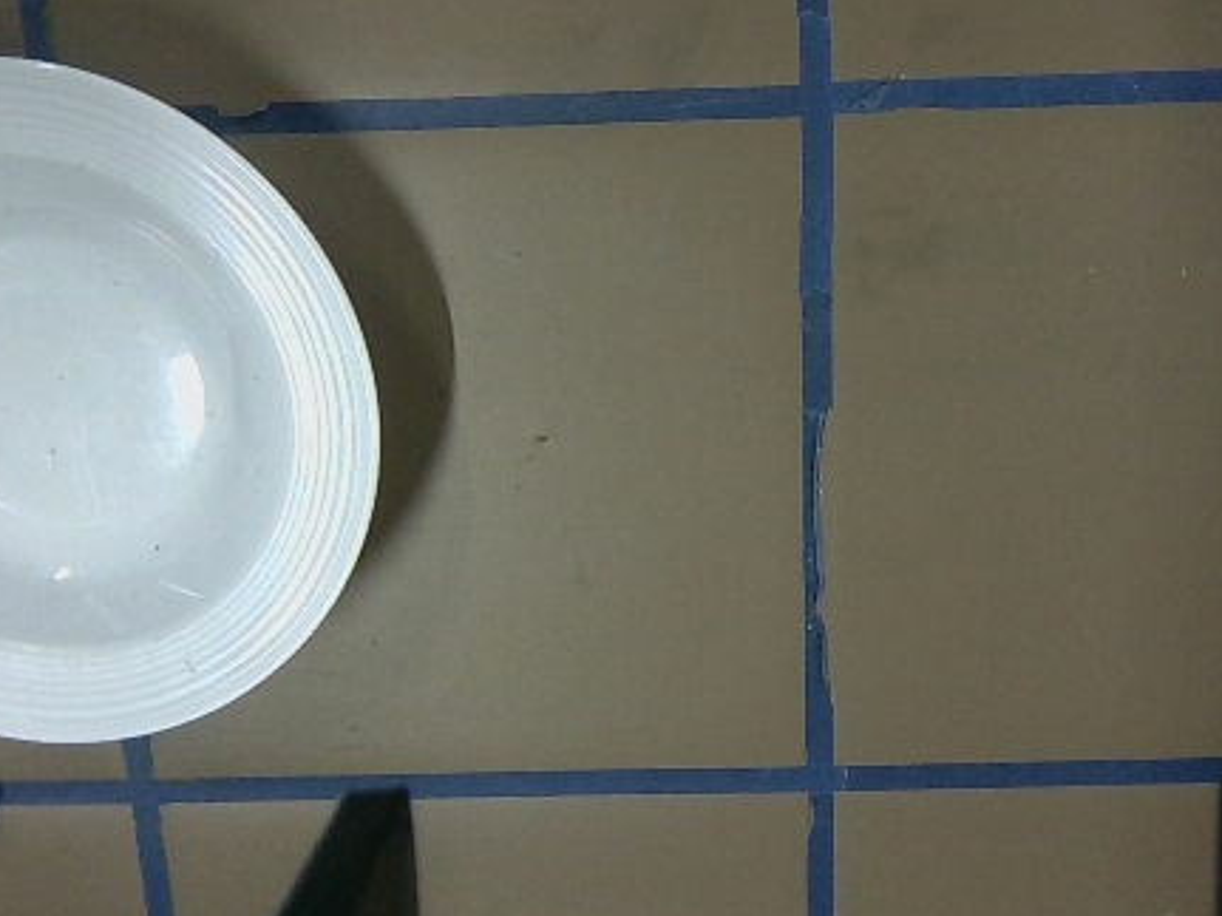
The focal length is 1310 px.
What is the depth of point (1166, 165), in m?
0.42
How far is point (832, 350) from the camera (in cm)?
43.3
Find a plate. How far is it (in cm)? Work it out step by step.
Location: (89, 432)
Edges: (87, 75), (87, 738)
Size in the image = 738 - 75 = 663 px
Real size: about 21.7 cm
Depth = focal length * real size / size in the image = 1310 * 21.7 / 663 = 42.9 cm
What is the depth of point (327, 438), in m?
0.41
